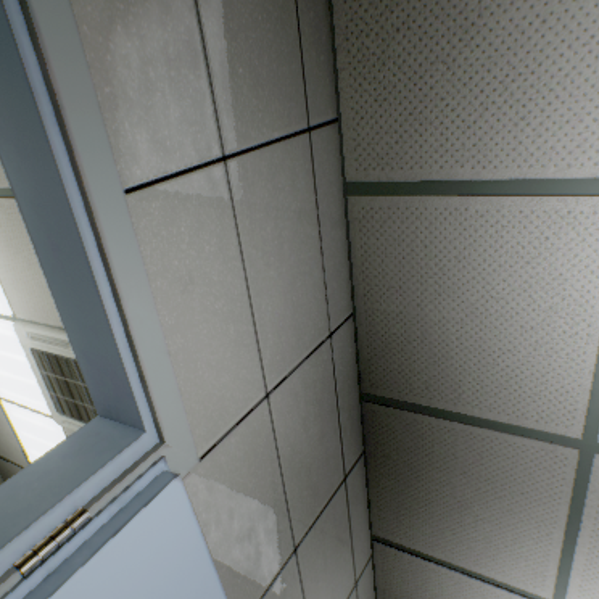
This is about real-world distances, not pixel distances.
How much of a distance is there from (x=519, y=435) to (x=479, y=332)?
504mm

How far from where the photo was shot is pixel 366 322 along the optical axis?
7.67 feet

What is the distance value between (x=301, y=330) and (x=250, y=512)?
2.32 feet

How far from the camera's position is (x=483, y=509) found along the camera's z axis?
241cm

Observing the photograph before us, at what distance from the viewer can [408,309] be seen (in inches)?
86.8

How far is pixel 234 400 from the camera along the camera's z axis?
166 cm

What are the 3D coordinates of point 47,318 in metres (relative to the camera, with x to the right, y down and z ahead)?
(-1.89, 0.15, 3.79)

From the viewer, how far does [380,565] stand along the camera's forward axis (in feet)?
9.77

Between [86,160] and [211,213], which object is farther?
[211,213]

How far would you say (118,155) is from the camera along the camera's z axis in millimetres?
1201

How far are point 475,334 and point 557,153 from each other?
710 millimetres

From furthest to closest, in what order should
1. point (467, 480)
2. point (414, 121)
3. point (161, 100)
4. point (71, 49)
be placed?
point (467, 480), point (414, 121), point (161, 100), point (71, 49)

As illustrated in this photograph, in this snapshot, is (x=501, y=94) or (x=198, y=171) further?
(x=501, y=94)

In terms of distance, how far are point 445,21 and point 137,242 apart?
1.22 metres

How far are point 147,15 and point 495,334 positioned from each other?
1.58 meters

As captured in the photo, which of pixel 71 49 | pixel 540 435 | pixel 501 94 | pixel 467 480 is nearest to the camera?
pixel 71 49

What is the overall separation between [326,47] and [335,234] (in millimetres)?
657

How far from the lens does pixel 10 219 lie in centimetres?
349

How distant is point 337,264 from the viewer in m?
2.19

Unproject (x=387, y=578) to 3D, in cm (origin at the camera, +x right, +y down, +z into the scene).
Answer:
(53, 171, 299)

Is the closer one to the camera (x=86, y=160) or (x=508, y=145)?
(x=86, y=160)

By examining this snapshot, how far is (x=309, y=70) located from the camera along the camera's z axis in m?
1.86

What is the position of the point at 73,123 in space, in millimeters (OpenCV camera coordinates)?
(-458, -349, 1070)
